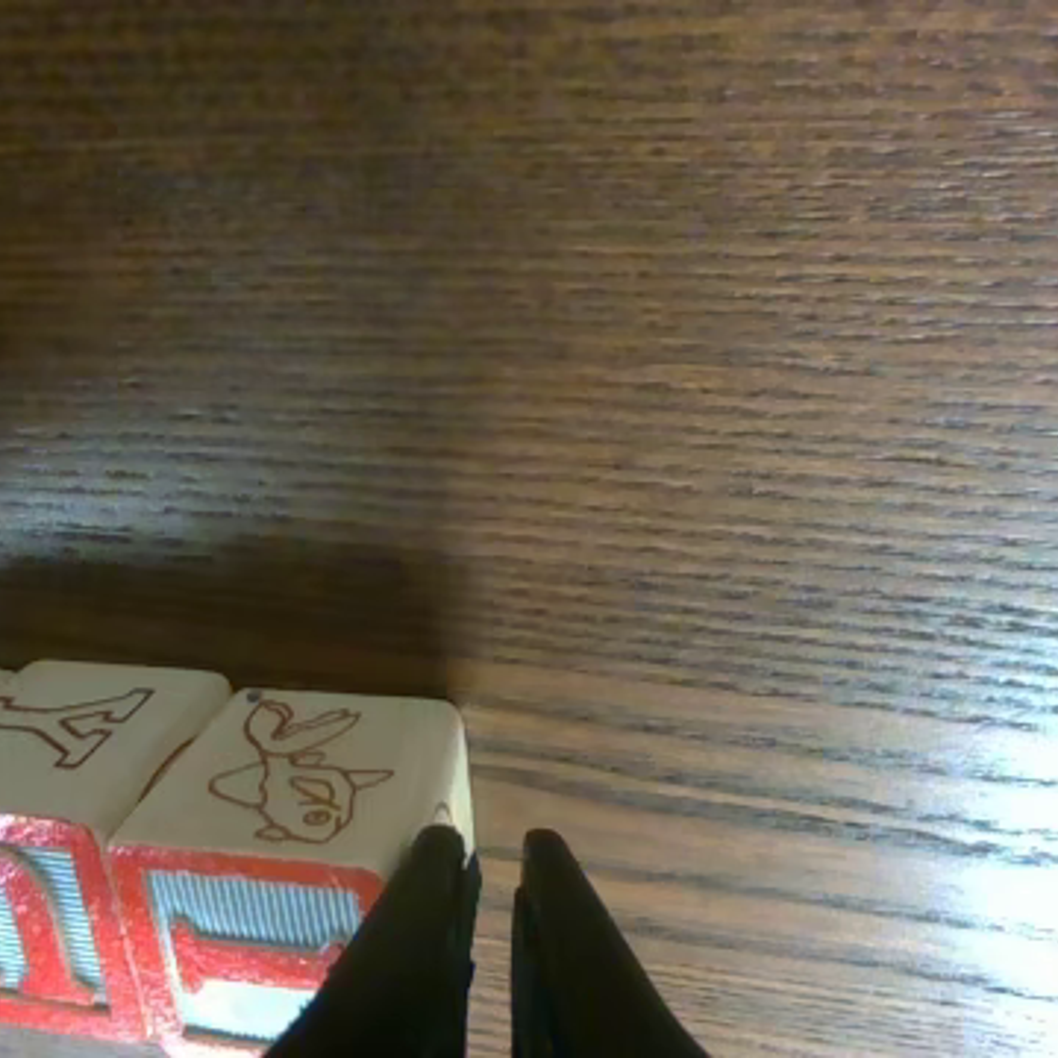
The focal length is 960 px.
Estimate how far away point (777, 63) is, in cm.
8.4
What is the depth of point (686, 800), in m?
0.113
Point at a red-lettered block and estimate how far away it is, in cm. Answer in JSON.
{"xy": [263, 841], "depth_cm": 9.2}
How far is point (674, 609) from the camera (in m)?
0.105
